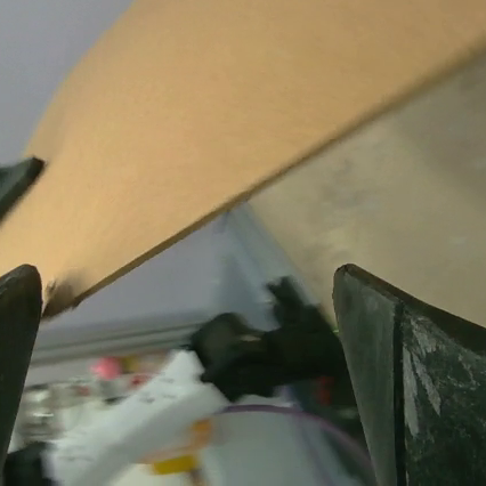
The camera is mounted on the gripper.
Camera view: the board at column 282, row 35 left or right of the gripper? right
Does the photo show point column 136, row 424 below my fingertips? yes
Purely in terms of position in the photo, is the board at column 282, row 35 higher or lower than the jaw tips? higher
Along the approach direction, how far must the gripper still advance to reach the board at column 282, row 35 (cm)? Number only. 4.6
